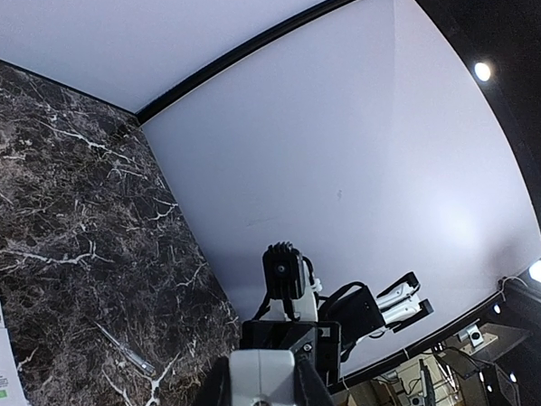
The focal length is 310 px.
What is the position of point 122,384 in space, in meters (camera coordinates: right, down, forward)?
(-0.194, 0.242, 0.330)

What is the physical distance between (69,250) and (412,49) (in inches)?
38.35

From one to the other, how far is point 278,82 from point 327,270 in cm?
54.6

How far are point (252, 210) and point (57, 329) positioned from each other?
619 mm

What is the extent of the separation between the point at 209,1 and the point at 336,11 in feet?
1.41

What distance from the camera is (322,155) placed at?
2.718ft

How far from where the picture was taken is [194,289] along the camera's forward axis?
25.97 inches

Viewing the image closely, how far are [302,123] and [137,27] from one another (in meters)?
0.50

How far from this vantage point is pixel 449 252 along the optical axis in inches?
30.25

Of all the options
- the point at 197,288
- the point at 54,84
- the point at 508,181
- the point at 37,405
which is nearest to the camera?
the point at 37,405

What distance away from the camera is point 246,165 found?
86.1 centimetres

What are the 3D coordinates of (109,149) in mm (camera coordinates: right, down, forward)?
(-349, -117, 604)

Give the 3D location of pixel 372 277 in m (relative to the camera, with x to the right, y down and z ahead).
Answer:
(0.279, 0.202, 0.803)

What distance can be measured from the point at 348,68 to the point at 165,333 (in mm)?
806

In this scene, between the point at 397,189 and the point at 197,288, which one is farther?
the point at 397,189

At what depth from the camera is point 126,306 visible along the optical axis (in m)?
0.43

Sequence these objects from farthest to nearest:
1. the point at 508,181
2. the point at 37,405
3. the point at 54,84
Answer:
the point at 508,181
the point at 54,84
the point at 37,405

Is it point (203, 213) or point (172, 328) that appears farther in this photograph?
point (203, 213)

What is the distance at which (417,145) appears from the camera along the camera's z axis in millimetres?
785

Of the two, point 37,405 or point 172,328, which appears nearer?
point 37,405

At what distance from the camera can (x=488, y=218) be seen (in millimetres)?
745

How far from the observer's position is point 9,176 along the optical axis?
1.030 feet

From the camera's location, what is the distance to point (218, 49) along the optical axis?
31.85 inches
